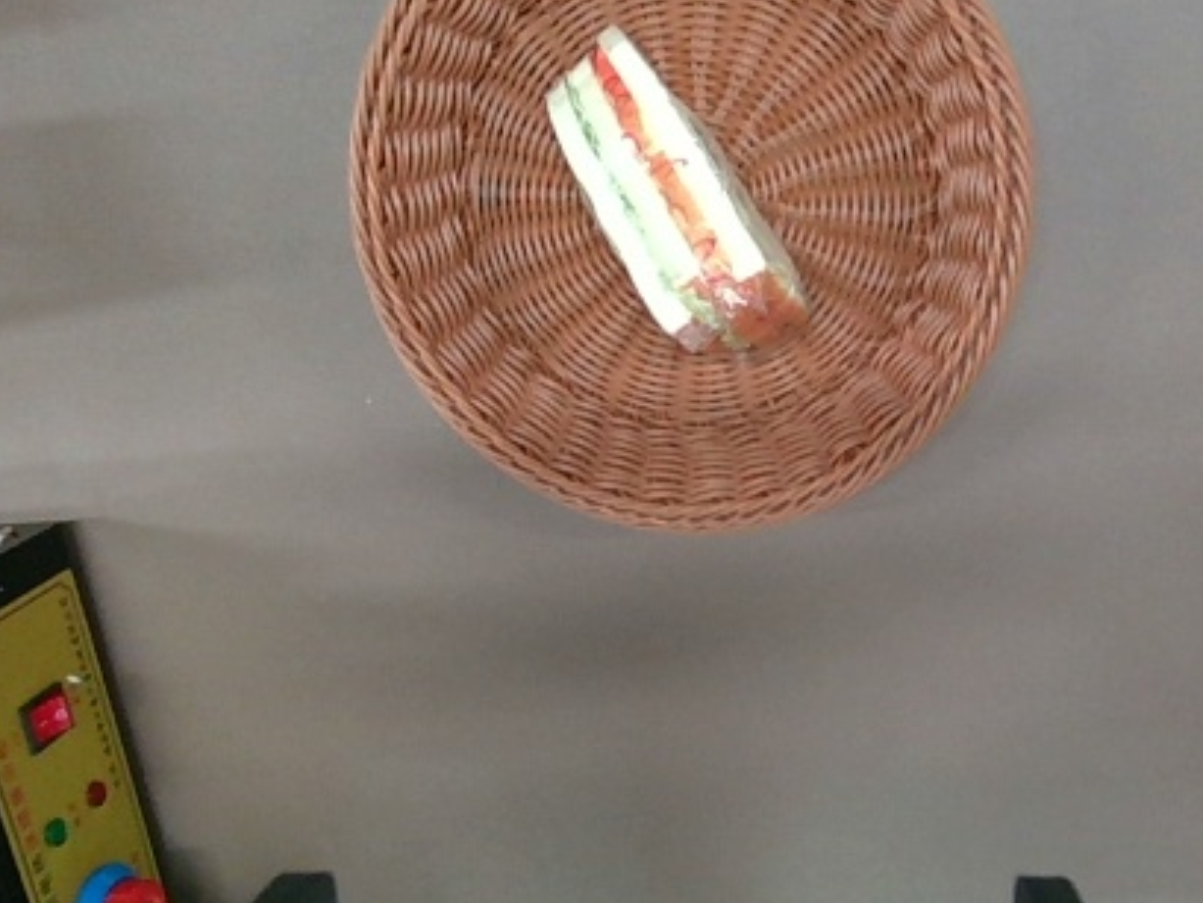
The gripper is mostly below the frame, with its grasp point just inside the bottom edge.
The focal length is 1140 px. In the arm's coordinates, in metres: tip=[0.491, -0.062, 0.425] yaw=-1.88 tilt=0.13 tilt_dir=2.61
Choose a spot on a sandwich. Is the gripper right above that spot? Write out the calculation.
Sandwich: pixel (675, 195)
Where the gripper would land: (764, 389)
Gap right in the image: about -0.031 m
Gap up in the image: about 0.092 m
Image right, in the arm's axes = (cos(yaw), sin(yaw)) = (cos(-1.88), sin(-1.88)) = (-0.304, -0.953)
Image up, in the arm's axes = (-sin(yaw), cos(yaw)) = (0.953, -0.304)
Move = gap right * image right + gap up * image up = -0.031 * (-0.304, -0.953) + 0.092 * (0.953, -0.304) = (0.097, 0.002) m
Goal = tip + move = (0.491, -0.062) + (0.097, 0.002) = (0.588, -0.060) m
Length of the move = sqrt(0.097^2 + 0.002^2) = 0.097 m
Lined up (within 0.02 m)? 0.097 >= 0.02, so no
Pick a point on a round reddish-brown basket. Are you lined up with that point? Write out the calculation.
Round reddish-brown basket: pixel (498, 369)
Where the gripper would land: (764, 389)
Gap right in the image: about -0.126 m
Gap up in the image: about 0.012 m
Image right, in the arm's axes = (cos(yaw), sin(yaw)) = (cos(-1.88), sin(-1.88)) = (-0.304, -0.953)
Image up, in the arm's axes = (-sin(yaw), cos(yaw)) = (0.953, -0.304)
Move = gap right * image right + gap up * image up = -0.126 * (-0.304, -0.953) + 0.012 * (0.953, -0.304) = (0.050, 0.116) m
Goal = tip + move = (0.491, -0.062) + (0.050, 0.116) = (0.541, 0.054) m
Length of the move = sqrt(0.050^2 + 0.116^2) = 0.126 m
Lined up (within 0.02 m)? 0.126 >= 0.02, so no
